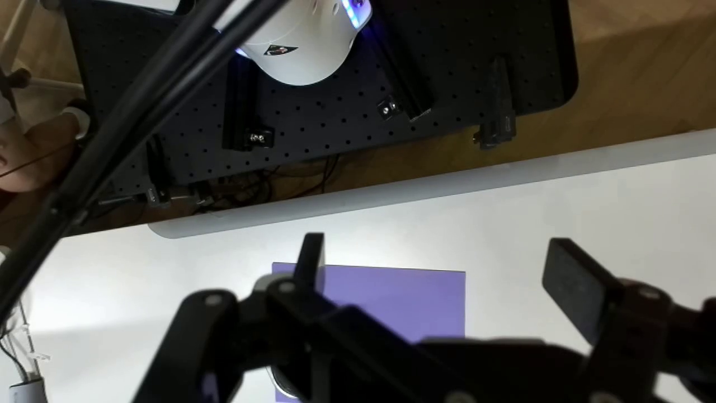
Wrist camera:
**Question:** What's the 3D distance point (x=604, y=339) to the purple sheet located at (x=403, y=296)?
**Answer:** 59.9 cm.

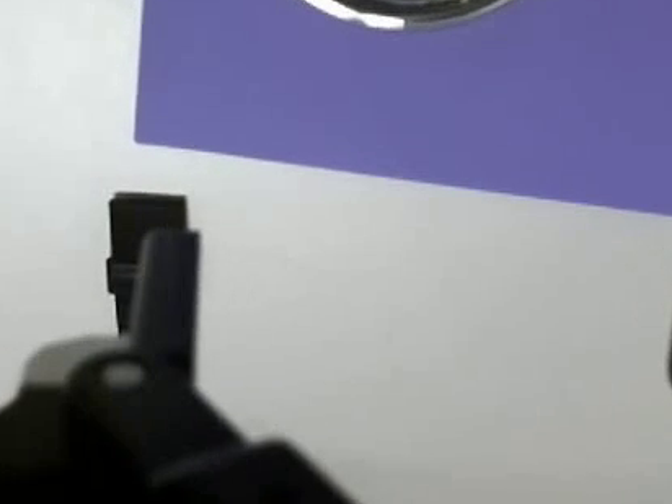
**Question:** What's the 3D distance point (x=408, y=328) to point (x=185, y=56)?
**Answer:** 12.3 cm.

